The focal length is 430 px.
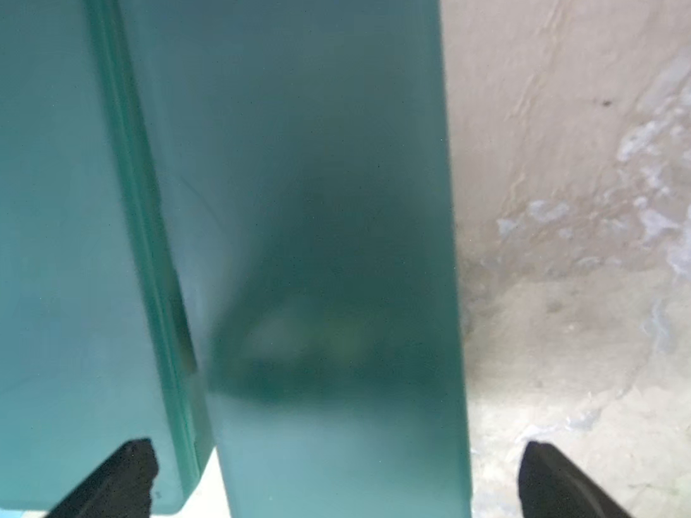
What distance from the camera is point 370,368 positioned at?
0.11m

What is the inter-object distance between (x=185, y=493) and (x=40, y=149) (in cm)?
10.2

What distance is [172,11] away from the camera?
0.09 m

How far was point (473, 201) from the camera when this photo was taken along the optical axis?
0.398 ft

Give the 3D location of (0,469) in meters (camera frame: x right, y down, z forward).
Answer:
(-0.110, 0.062, 0.137)

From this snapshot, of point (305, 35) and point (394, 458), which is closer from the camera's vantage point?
point (305, 35)

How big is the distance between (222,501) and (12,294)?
0.10 meters

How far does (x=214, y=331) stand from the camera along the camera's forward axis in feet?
0.37

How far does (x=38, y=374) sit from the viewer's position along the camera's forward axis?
12.7 centimetres

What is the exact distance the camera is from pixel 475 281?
0.13 metres

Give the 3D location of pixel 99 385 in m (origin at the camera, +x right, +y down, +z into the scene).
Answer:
(-0.072, 0.034, 0.125)

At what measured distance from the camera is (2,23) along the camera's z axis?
0.10 m

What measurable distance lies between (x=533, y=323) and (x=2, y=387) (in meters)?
0.16

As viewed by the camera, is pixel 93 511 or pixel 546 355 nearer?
pixel 93 511

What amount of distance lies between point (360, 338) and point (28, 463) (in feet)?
0.38

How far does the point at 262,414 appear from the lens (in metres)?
0.12

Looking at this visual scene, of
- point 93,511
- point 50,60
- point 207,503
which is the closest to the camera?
point 93,511

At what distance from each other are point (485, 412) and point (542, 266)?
48 mm

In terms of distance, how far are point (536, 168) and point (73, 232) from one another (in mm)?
128

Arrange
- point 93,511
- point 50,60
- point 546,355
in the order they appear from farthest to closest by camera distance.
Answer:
point 546,355 > point 50,60 > point 93,511

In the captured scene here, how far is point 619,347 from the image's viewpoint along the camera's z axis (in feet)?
0.43

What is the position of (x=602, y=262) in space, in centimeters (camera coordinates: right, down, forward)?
(7.3, 0.1, 12.3)

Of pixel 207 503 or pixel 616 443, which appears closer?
pixel 616 443
